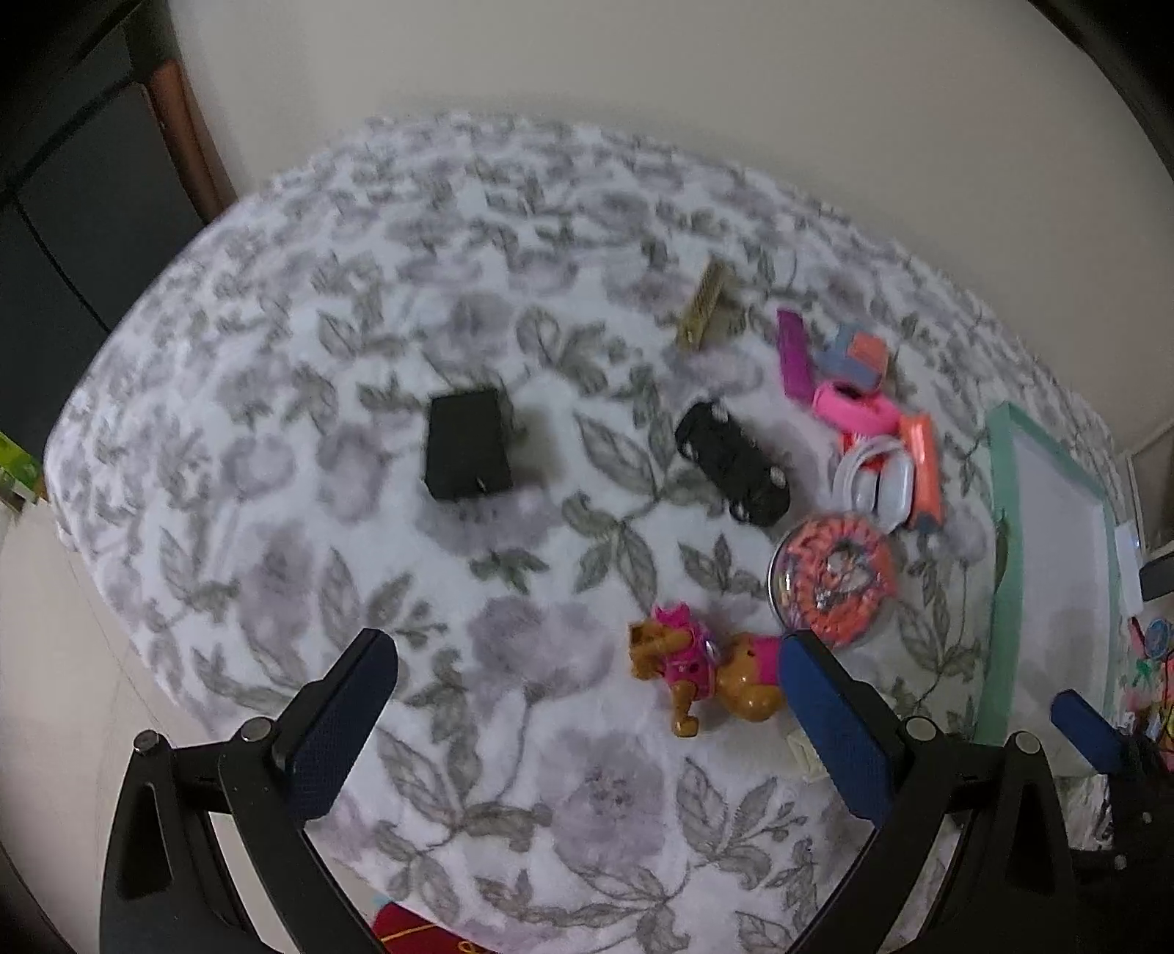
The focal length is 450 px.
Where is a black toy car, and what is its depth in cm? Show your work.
Position in the image: (711, 439)
Opposite edges: (684, 415), (780, 517)
Size in pixels = √((780 − 684)² + (517 − 415)²) = 140 px
True size ≈ 7.1 cm
Distance = focal length × true size / size in pixels = 450 × 7.1 / 140 = 22.8 cm
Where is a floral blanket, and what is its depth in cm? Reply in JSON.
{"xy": [234, 465], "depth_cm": 22.5}
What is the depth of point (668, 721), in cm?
19.0
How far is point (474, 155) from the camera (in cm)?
36.8
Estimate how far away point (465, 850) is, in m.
0.160
